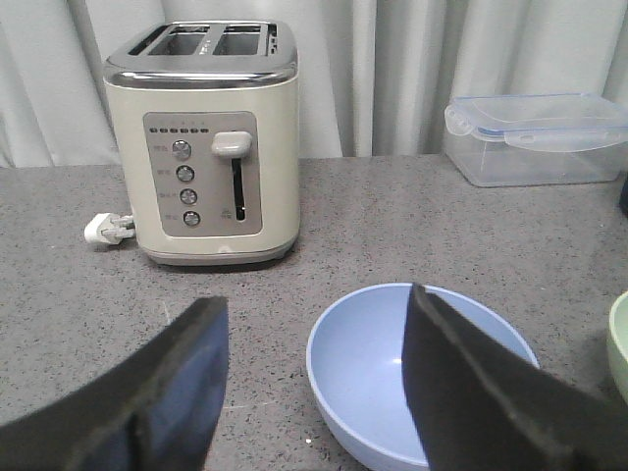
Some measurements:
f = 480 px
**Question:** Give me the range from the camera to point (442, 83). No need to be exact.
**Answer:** 66 centimetres from the camera.

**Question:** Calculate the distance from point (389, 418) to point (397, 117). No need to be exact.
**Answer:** Just about 45 centimetres.

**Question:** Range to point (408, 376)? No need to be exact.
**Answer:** Somewhere near 11 centimetres.

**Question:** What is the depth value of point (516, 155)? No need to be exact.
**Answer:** Point (516, 155) sits about 56 centimetres away.

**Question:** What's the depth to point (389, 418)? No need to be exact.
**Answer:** Approximately 31 centimetres.

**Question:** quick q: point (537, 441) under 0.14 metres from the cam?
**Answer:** Yes.

